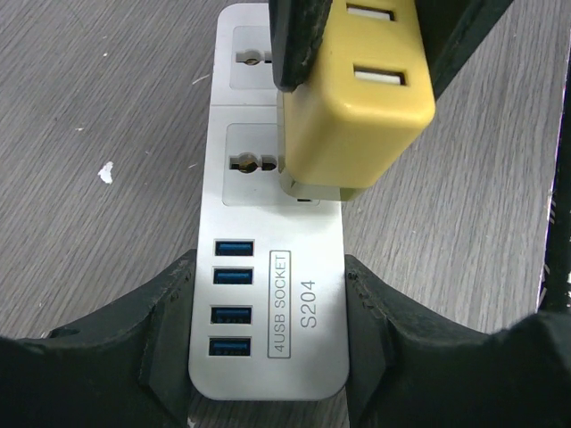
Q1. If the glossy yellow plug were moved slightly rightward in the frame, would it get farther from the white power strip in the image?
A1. yes

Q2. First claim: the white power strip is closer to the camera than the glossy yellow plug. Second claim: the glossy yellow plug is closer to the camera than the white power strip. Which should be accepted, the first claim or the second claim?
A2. the second claim

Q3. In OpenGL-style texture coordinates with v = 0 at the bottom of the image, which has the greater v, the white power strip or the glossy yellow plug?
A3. the glossy yellow plug

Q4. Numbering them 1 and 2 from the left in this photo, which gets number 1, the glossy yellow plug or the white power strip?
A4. the white power strip

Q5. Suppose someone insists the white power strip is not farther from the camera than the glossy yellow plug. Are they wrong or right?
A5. wrong

